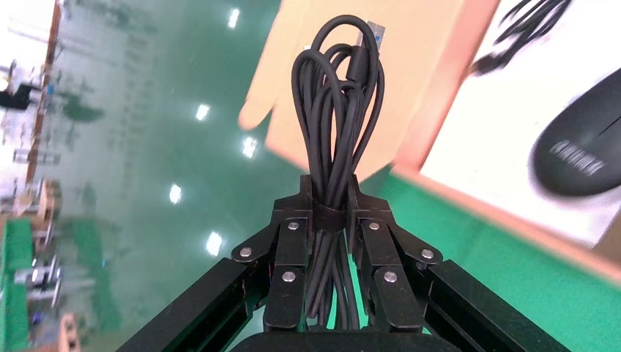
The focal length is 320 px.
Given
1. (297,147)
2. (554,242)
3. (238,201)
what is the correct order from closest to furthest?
(554,242)
(297,147)
(238,201)

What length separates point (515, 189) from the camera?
10.31 inches

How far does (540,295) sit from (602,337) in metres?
0.04

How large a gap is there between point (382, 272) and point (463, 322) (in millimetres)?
26

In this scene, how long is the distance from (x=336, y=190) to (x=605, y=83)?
228mm

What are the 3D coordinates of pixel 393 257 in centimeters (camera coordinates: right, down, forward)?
(2.7, 2.5, 10.3)

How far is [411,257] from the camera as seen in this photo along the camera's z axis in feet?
0.35

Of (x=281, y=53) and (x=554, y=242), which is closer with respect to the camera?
(x=554, y=242)

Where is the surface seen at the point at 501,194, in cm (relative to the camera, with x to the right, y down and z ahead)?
(16.2, 1.3, 26.9)

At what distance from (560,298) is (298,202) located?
0.23 meters

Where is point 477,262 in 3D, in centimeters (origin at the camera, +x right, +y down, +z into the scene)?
(14.5, 7.2, 27.7)

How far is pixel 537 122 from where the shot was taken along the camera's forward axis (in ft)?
0.84

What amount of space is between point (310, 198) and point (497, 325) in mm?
85

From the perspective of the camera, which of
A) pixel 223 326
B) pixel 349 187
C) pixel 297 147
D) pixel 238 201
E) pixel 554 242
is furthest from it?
pixel 238 201

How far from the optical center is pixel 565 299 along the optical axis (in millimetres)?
237

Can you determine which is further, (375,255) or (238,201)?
(238,201)

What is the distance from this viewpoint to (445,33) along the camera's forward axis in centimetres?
26.6

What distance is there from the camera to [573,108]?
0.782ft

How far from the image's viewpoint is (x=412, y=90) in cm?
28.5

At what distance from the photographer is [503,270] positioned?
0.865 ft

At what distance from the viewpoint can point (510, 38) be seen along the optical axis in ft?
0.89

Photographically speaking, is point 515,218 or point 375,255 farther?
point 515,218

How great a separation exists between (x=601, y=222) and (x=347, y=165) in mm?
210
